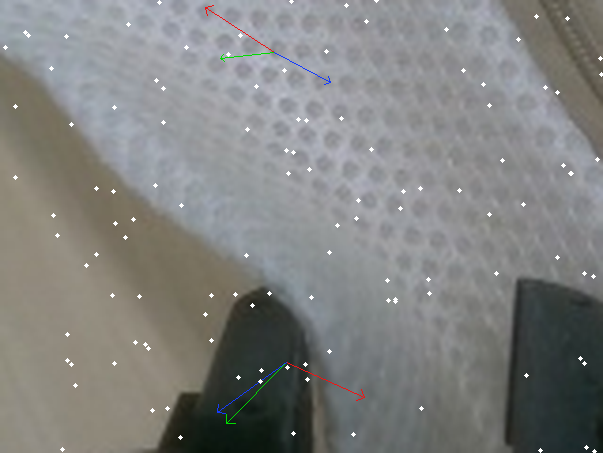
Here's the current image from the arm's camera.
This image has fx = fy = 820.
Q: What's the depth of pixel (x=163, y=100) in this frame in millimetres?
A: 110 mm.
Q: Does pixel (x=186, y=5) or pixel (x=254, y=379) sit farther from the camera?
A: Pixel (x=186, y=5).
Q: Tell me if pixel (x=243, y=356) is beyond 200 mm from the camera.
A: No.
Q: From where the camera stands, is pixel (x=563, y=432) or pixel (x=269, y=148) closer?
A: Pixel (x=563, y=432).
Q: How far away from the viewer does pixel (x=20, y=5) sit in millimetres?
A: 113 mm.
